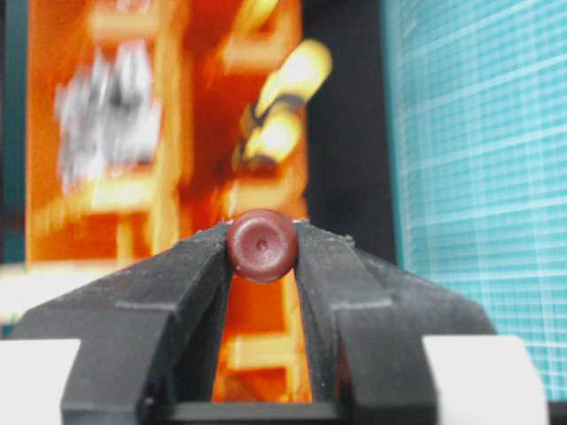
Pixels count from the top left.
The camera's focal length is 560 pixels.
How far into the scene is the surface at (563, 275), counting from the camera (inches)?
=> Roughly 15.7 inches.
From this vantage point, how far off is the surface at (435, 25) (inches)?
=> Depth: 19.8 inches.
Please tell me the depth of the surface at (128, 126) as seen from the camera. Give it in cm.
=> Roughly 37.1 centimeters from the viewpoint.
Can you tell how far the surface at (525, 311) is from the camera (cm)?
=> Its depth is about 42.0 centimeters.
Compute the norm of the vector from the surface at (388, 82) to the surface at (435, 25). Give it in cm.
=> Roughly 7.0 centimeters in a straight line.
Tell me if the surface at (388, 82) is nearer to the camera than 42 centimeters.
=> no
